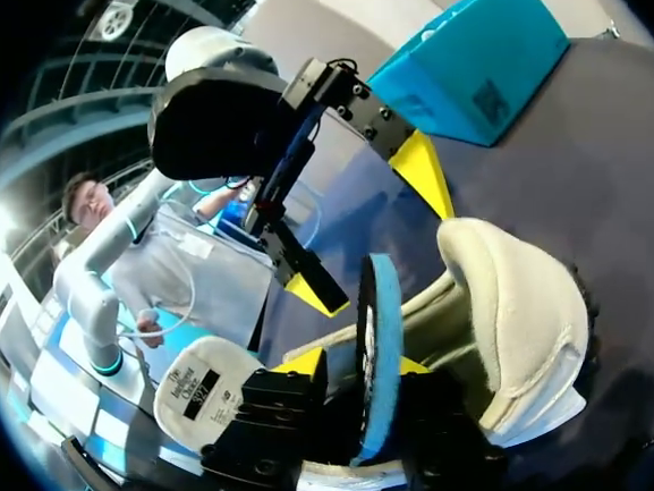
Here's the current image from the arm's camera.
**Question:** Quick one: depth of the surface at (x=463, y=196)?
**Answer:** 22.3 centimeters.

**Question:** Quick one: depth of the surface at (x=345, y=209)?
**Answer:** 54.4 centimeters.

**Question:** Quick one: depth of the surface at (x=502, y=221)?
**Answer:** 16.3 centimeters.

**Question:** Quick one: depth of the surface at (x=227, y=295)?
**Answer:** 78.4 centimeters.

